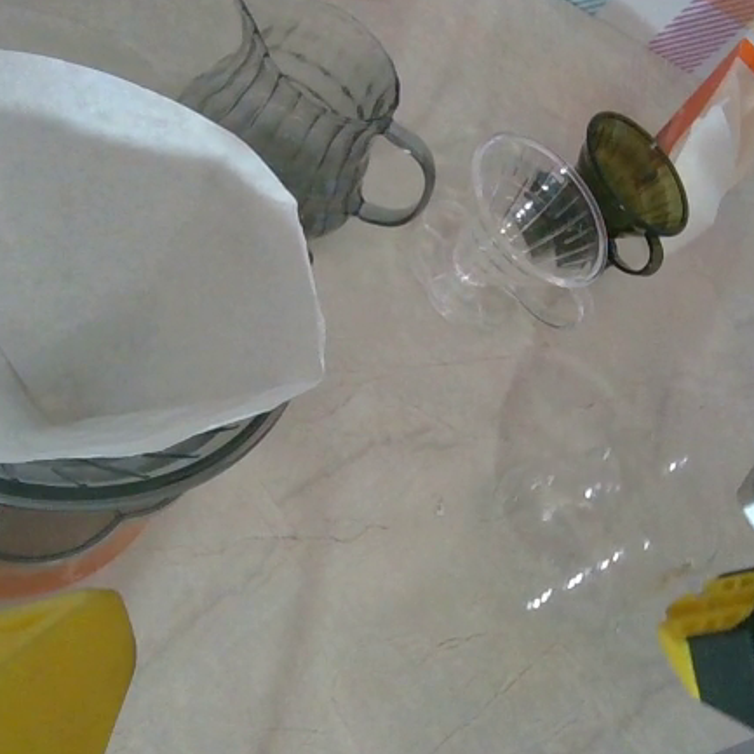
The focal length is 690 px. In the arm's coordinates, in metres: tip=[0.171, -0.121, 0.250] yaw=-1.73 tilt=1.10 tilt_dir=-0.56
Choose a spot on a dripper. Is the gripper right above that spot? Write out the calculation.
Dripper: pixel (561, 469)
Where the gripper would land: (98, 705)
Gap right in the picture ~ 0.249 m
Gap up in the picture ~ 0.147 m
Picture right, in the arm's axes = (cos(yaw), sin(yaw)) = (cos(-1.73), sin(-1.73)) = (-0.159, -0.987)
Picture up, in the arm's axes = (-sin(yaw), cos(yaw)) = (0.987, -0.159)
Move = gap right * picture right + gap up * picture up = 0.249 * (-0.159, -0.987) + 0.147 * (0.987, -0.159) = (0.105, -0.269) m
Goal = tip + move = (0.171, -0.121) + (0.105, -0.269) = (0.276, -0.390) m
Distance to move = sqrt(0.105**2 + (-0.269)**2) = 0.289 m
Lined up (within 0.02 m)? 0.289 >= 0.02, so no
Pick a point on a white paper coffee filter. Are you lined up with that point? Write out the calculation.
White paper coffee filter: pixel (94, 277)
Where the gripper would land: (98, 705)
Gap right in the picture ~ -0.051 m
Gap up in the picture ~ 0.095 m
Picture right, in the arm's axes = (cos(yaw), sin(yaw)) = (cos(-1.73), sin(-1.73)) = (-0.159, -0.987)
Picture up, in the arm's axes = (-sin(yaw), cos(yaw)) = (0.987, -0.159)
Move = gap right * picture right + gap up * picture up = -0.051 * (-0.159, -0.987) + 0.095 * (0.987, -0.159) = (0.102, 0.035) m
Goal = tip + move = (0.171, -0.121) + (0.102, 0.035) = (0.273, -0.086) m
Distance to move = sqrt(0.102**2 + 0.035**2) = 0.108 m
Lined up (within 0.02 m)? 0.108 >= 0.02, so no
